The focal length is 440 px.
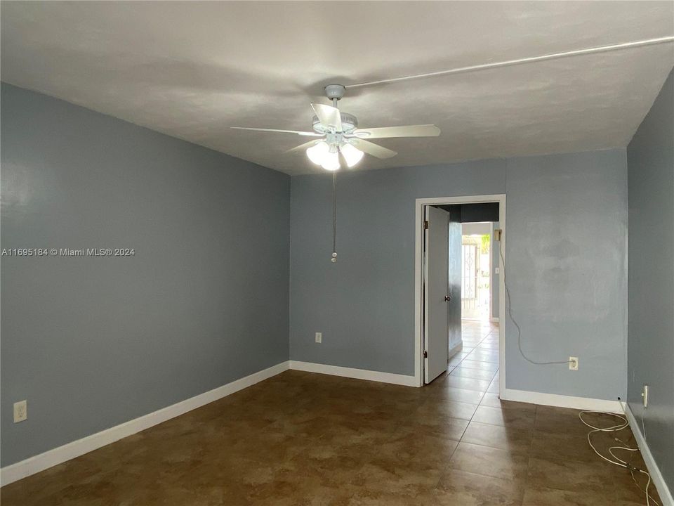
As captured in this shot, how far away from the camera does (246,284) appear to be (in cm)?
470

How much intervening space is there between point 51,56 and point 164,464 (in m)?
2.55

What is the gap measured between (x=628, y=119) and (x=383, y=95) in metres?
1.87

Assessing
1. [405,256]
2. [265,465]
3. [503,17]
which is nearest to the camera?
[503,17]

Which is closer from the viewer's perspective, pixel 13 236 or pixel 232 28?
pixel 232 28

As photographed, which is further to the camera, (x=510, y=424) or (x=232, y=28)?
(x=510, y=424)

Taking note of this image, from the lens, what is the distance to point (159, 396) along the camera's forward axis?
3.68 meters

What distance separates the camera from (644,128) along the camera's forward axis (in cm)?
315

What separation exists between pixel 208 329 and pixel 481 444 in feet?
8.48

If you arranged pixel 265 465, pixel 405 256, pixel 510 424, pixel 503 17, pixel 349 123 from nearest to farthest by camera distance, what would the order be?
pixel 503 17, pixel 349 123, pixel 265 465, pixel 510 424, pixel 405 256

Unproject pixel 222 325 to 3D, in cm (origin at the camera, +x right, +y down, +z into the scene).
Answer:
(-114, 72, 438)

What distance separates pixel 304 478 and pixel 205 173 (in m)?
2.76

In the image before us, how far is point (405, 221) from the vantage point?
492cm

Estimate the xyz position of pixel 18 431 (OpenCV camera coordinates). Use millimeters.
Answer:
(-1955, 1097, 2703)

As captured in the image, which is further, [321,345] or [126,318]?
[321,345]

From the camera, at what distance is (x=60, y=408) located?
2.94m

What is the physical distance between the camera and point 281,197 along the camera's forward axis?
17.5ft

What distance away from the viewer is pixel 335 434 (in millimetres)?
3500

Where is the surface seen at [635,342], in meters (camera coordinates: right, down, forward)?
(2.43, 0.73, 3.59)

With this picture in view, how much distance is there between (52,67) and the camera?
242 centimetres

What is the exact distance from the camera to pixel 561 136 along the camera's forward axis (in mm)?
3639

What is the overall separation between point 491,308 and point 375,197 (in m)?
6.01

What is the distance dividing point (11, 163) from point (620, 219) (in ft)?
15.6
